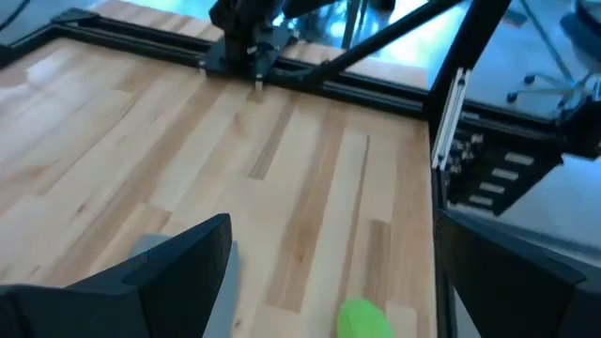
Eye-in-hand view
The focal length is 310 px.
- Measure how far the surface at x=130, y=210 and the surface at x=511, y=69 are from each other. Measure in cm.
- 292.8 cm
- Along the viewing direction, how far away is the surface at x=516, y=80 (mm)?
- 2333 mm
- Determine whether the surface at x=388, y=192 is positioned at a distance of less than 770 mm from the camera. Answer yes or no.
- yes
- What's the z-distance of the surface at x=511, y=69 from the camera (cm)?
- 242.8 cm
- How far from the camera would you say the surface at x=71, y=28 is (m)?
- 0.588 m
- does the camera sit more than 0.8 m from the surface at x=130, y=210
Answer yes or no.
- no
